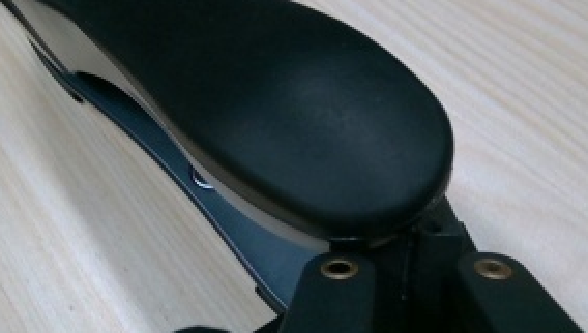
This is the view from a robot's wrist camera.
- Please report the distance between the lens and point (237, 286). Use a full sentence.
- Along the camera's viewing axis, point (237, 286) is 7.1 in out.
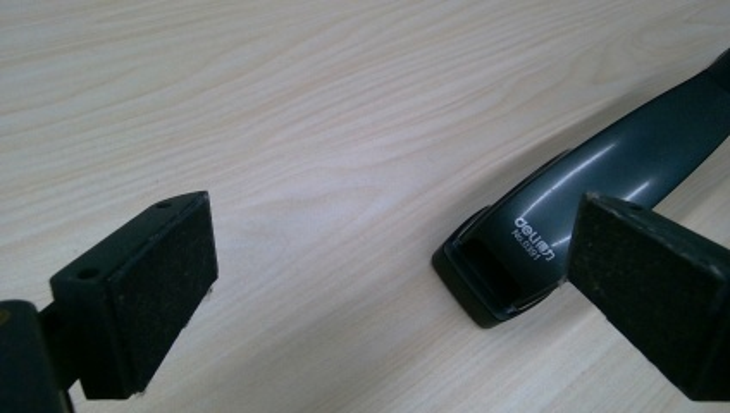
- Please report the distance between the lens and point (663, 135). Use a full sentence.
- Along the camera's viewing axis, point (663, 135) is 7.2 in out.
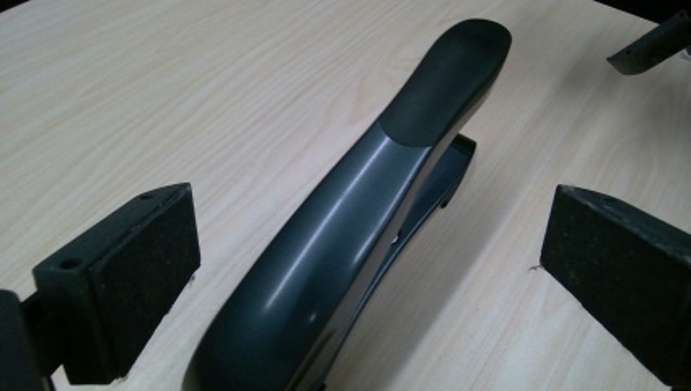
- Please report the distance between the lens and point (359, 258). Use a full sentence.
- Along the camera's viewing axis, point (359, 258) is 5.2 in out.
